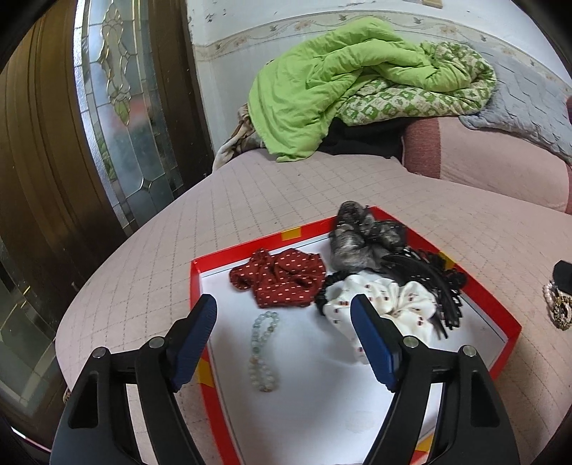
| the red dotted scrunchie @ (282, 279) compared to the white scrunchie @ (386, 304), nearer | white scrunchie |
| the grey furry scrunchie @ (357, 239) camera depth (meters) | 0.224 |
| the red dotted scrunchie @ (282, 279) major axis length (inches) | 3.5 |
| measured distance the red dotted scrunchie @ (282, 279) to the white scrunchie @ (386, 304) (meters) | 0.099 |
